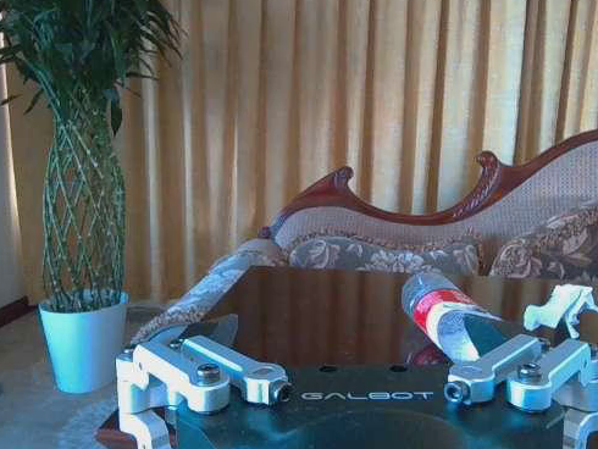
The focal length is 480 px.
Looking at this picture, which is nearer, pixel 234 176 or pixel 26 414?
pixel 26 414

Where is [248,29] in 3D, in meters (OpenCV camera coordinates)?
(-0.251, -0.975, 2.390)

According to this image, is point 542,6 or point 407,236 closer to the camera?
point 407,236

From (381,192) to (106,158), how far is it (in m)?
1.291

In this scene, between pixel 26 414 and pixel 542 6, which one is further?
pixel 542 6

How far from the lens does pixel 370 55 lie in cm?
234.4

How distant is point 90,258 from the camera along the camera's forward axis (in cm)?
206.8

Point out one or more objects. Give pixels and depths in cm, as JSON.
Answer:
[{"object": "sofa", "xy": [510, 214], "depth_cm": 181.1}]

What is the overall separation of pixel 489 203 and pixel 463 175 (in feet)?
1.736

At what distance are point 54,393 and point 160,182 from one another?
110.7 centimetres

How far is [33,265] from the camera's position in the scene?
8.864ft

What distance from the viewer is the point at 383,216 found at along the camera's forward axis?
6.297 feet

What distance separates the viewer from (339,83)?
2384 mm

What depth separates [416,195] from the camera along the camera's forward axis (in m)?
2.427

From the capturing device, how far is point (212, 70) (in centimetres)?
245.5

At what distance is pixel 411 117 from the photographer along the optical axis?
236.4cm

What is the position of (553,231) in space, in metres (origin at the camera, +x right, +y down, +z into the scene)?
(0.882, 0.023, 1.609)

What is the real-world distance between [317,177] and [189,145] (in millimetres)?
687
